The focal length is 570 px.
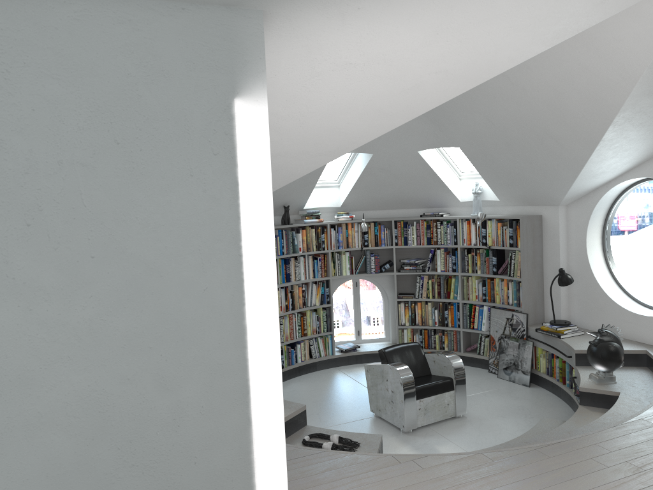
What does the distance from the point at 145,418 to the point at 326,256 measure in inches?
218

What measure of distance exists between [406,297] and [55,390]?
6.15 m

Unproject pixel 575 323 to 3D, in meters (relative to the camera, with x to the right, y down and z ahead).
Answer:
(3.04, 1.17, 6.89)

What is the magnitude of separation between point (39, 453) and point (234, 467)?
2.73 feet

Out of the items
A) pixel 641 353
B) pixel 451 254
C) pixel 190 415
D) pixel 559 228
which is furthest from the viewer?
pixel 451 254

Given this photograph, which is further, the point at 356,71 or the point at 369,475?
the point at 369,475

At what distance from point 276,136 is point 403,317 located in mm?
4911

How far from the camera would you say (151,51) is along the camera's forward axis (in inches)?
95.3

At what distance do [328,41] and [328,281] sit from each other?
17.4 ft

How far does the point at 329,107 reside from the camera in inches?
140

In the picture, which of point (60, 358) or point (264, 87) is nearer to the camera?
point (60, 358)

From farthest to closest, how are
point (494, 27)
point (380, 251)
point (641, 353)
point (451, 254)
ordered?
point (380, 251)
point (451, 254)
point (641, 353)
point (494, 27)

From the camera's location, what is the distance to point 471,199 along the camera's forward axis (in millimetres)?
7755

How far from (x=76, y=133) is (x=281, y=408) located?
155 cm

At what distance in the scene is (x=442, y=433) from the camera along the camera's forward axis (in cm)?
566

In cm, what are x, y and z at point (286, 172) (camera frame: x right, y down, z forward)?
(-31, -43, 434)

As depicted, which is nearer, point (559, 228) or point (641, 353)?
point (641, 353)

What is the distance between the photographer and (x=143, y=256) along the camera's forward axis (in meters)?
2.44

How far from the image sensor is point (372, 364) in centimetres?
613

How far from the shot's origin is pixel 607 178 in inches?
244

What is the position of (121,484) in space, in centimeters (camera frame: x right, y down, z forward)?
(-88, 111, 244)

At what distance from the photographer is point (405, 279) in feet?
27.3

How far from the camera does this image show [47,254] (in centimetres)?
229
